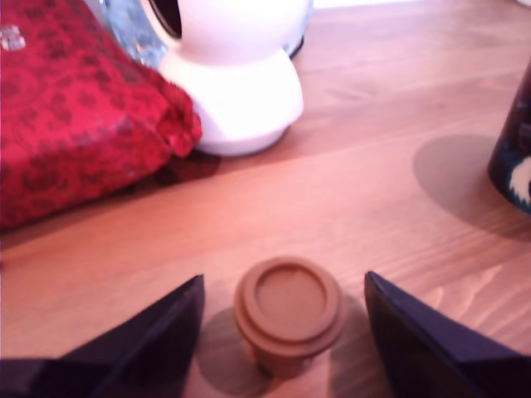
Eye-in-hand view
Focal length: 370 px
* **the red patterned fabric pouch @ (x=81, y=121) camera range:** 138 mm
